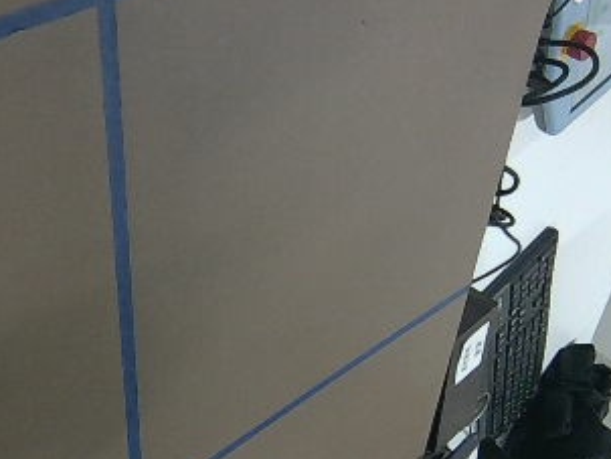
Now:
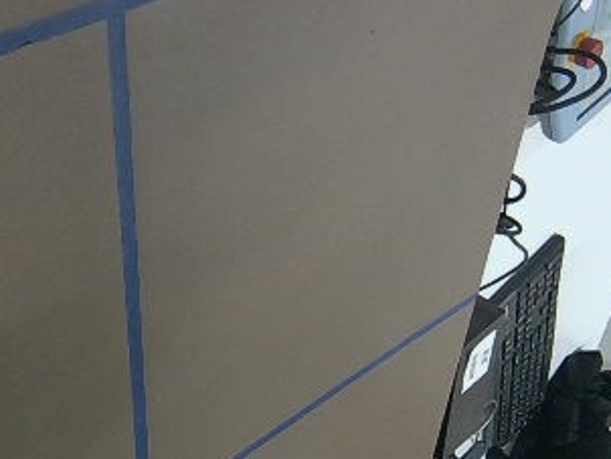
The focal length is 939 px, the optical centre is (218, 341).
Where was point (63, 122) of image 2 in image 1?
[54, 109]
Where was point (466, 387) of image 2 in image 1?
[459, 379]
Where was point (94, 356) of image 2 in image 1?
[85, 345]
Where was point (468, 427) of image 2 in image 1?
[461, 419]
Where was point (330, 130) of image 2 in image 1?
[322, 120]
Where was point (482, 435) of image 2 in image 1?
[475, 427]
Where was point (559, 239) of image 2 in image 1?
[552, 232]
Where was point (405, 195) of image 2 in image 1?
[398, 185]
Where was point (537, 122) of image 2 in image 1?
[530, 114]
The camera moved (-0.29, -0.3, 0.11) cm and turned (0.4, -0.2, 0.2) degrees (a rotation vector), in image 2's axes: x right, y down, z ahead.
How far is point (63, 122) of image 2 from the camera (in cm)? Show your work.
In image 1: (54, 109)
Lens distortion: small
Corrected for the turn = (54, 109) rotated by (-0.4, 0.2, -0.2) degrees = (57, 117)
Shift in x = 57 - 63 = -6 px, too small to triangulate
Depth by eye ~ 43.2 cm
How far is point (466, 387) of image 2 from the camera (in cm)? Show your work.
In image 1: (459, 379)
Lens distortion: small
Corrected for the turn = (459, 379) rotated by (-0.4, 0.2, -0.2) degrees = (463, 385)
Shift in x = 463 - 466 = -3 px, too small to triangulate
Depth by eye ~ 110.2 cm
